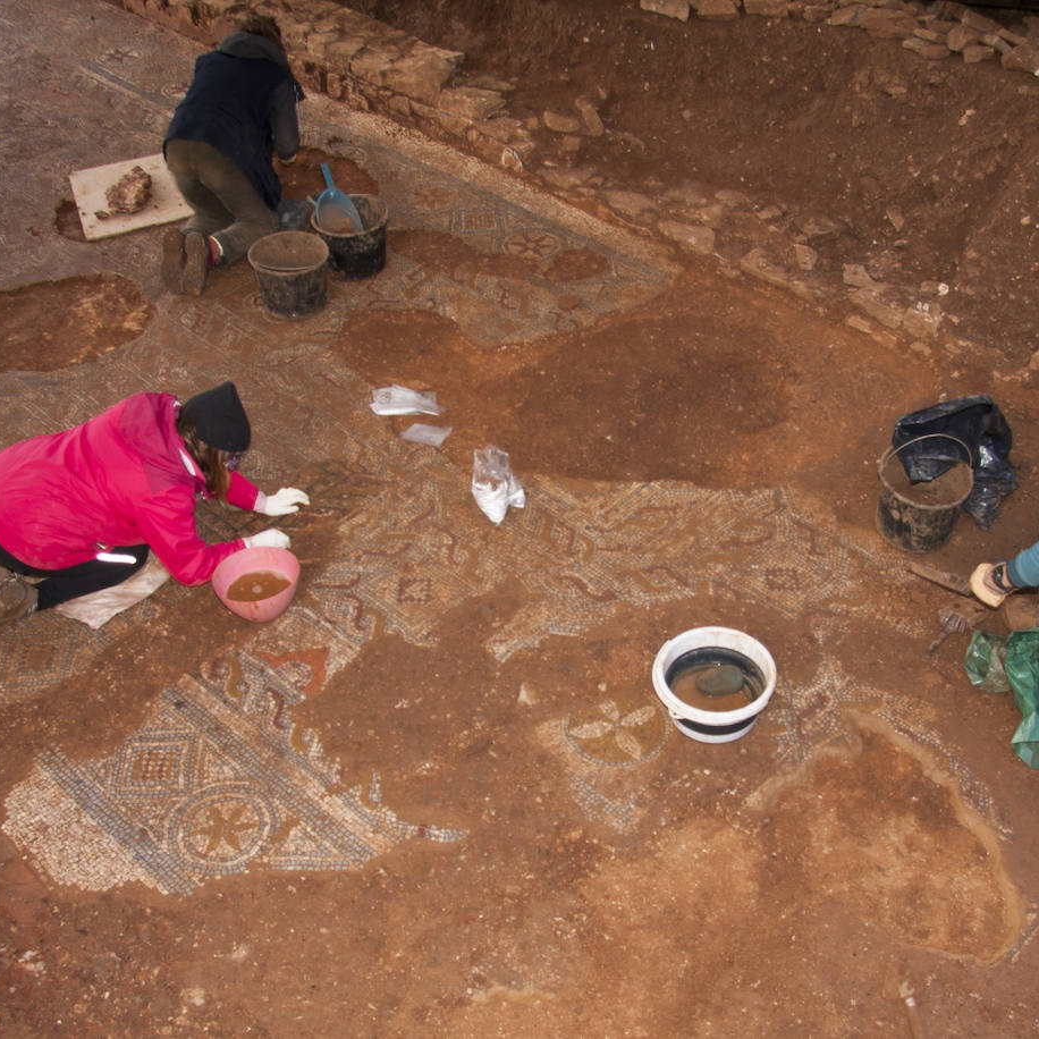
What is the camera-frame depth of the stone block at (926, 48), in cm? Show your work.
Opposite edges: (902, 41), (949, 55)
Real size across the view ≈ 34.5 cm
Size in the image = √((949 - 902)² + (55 - 41)²) = 49 px
Focal length ≈ 890 px
Distance from the camera = focal length · real size / size in the image = 890 · 34.5 / 49 = 626.6 cm
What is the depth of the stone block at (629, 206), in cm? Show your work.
Opposite edges: (602, 194), (656, 208)
Real size across the view ≈ 40.4 cm
Size in the image = √((656 - 602)² + (208 - 194)²) = 56 px
Distance from the camera = focal length · real size / size in the image = 890 · 40.4 / 56 = 642.1 cm
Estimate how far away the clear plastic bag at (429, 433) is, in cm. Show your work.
Opposite edges: (402, 432), (447, 437)
Real size across the view ≈ 25.5 cm
Size in the image = √((447 - 402)² + (437 - 432)²) = 45 px
Distance from the camera = focal length · real size / size in the image = 890 · 25.5 / 45 = 504.3 cm
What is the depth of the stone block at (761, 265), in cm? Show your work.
Opposite edges: (740, 259), (790, 282)
Real size across the view ≈ 36.2 cm
Size in the image = √((790 - 740)² + (282 - 259)²) = 55 px
Distance from the camera = focal length · real size / size in the image = 890 · 36.2 / 55 = 585.8 cm
